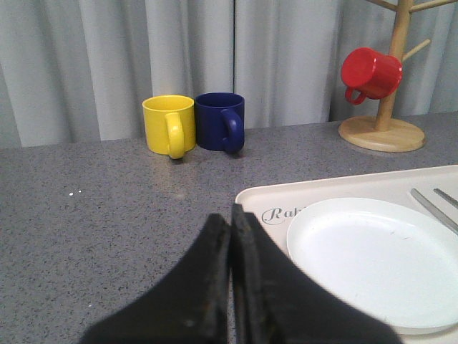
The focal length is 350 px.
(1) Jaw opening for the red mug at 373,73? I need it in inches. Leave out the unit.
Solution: 4
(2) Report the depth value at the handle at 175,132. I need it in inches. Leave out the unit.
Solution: 21
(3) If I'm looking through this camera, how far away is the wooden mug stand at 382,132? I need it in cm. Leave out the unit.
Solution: 65
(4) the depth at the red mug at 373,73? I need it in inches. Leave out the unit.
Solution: 21
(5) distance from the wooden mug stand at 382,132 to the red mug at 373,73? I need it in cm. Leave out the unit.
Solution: 15
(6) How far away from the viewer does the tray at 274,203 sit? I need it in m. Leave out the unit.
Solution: 0.47
